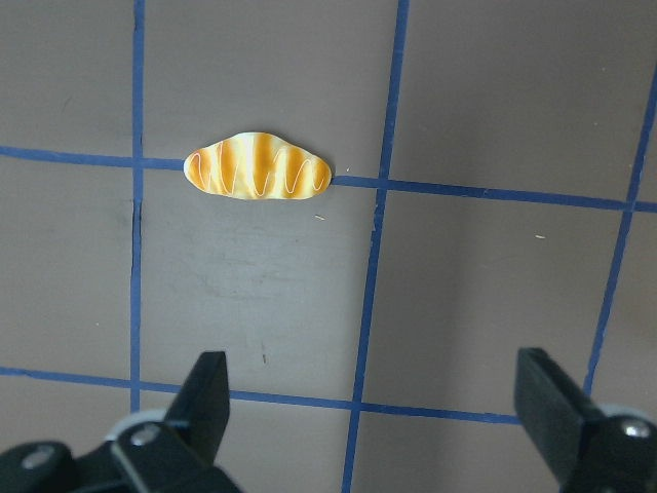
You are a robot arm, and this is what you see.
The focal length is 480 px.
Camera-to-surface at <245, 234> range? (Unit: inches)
18.9in.
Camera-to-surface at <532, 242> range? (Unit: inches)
18.6in.
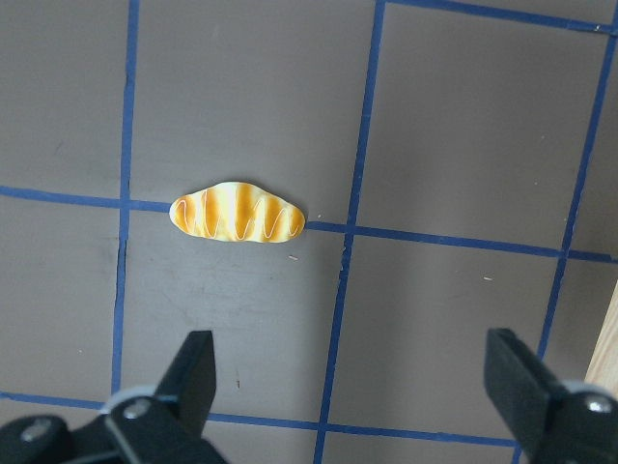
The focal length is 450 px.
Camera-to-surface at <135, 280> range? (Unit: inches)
19.3in.
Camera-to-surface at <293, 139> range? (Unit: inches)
18.4in.
